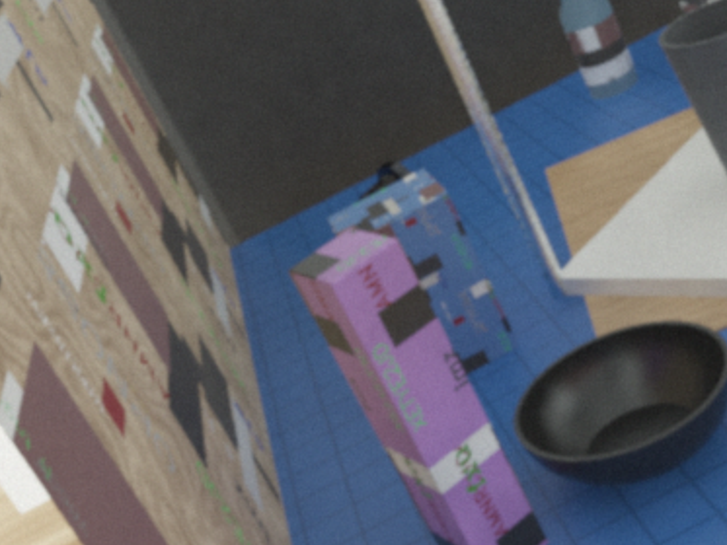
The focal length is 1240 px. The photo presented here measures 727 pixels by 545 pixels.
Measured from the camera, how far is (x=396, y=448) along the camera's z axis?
600 mm

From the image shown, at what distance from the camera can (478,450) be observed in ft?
1.931

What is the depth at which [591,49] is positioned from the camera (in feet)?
3.700

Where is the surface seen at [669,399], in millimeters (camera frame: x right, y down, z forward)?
(166, 69, 668)

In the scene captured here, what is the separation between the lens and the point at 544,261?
0.824 meters

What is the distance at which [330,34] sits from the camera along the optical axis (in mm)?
1294

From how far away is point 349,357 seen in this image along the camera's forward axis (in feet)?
1.894

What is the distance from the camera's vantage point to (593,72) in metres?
1.140

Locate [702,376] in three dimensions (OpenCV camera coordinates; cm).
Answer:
(18.1, 5.6, 65.4)

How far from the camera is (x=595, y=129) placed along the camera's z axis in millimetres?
1091

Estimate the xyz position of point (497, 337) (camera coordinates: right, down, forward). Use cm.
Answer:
(8.7, 4.2, 80.1)

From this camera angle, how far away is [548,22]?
1328mm
